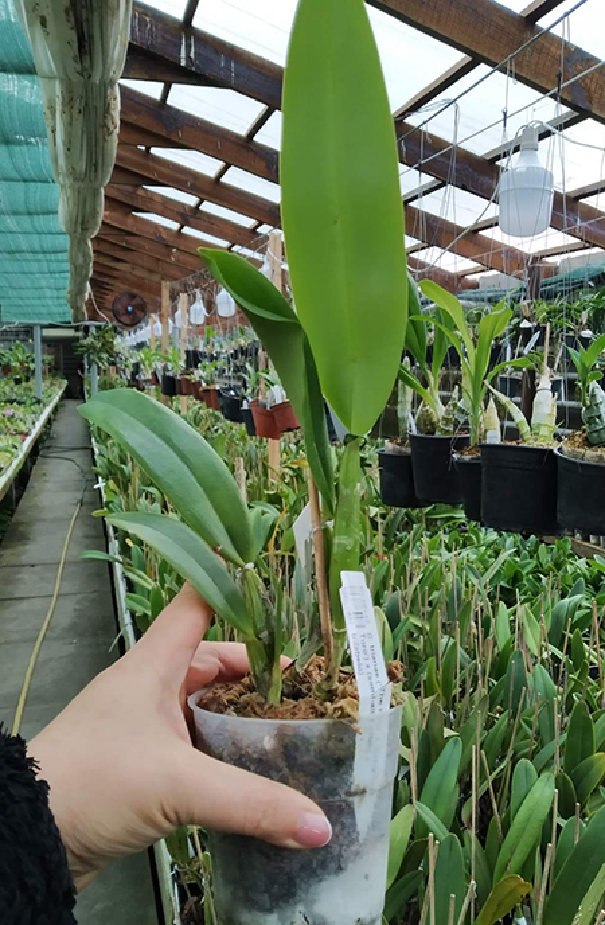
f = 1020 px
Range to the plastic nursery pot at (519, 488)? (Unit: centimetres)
121.8
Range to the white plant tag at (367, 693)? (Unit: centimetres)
52.3
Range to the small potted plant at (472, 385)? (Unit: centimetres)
133.5
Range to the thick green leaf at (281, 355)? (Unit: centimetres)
59.7
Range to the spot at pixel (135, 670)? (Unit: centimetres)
56.3
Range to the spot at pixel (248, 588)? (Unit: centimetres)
60.9
